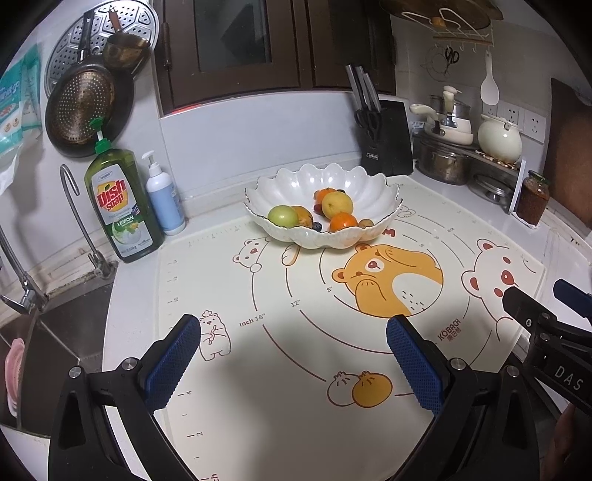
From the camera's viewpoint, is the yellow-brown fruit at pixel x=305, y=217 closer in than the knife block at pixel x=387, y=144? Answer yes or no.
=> Yes.
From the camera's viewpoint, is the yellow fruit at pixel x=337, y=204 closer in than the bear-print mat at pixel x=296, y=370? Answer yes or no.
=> No.
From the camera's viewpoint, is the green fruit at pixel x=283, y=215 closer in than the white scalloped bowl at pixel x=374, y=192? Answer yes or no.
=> Yes.
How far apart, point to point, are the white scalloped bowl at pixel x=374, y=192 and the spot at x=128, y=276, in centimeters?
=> 51.9 cm.
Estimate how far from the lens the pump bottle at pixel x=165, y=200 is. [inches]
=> 15.7 in.
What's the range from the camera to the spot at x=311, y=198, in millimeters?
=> 495 mm.
